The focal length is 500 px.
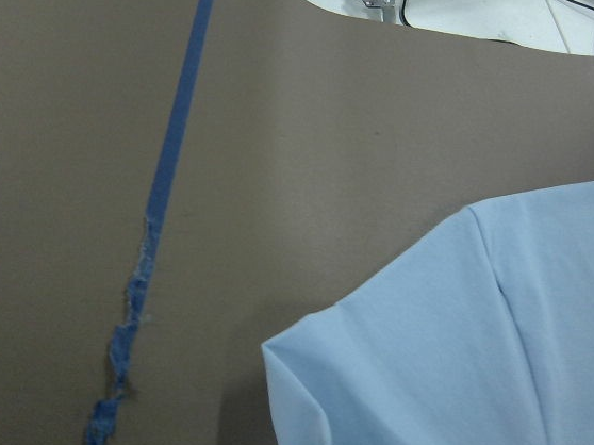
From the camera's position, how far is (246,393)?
21.3 centimetres

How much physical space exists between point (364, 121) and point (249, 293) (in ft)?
0.46

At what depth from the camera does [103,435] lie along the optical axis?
0.640ft

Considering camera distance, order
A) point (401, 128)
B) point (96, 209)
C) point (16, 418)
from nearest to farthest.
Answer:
point (16, 418) → point (96, 209) → point (401, 128)

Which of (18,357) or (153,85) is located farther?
(153,85)

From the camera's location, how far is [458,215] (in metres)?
0.28

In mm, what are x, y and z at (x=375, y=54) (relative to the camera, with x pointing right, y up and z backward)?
(56, 119, -353)

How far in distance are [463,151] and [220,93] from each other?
0.515 ft

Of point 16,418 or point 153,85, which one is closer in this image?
point 16,418

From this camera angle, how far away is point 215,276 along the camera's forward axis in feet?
0.79

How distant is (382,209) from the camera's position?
0.28 meters

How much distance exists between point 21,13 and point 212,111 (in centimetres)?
14.4

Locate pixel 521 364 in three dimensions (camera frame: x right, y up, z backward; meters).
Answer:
(0.109, -0.069, -0.241)

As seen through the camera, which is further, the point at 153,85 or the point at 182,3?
the point at 182,3

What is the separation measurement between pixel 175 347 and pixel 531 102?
29.5cm

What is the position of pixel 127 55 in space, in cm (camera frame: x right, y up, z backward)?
(-10.7, 10.5, -31.0)

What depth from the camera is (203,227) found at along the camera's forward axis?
253mm

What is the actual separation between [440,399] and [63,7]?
32.8cm

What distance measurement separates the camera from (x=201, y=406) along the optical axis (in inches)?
8.16

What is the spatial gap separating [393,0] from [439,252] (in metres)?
0.38

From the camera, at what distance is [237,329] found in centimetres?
22.8

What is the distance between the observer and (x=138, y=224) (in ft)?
0.81

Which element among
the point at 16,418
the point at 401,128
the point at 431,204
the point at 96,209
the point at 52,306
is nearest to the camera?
the point at 16,418
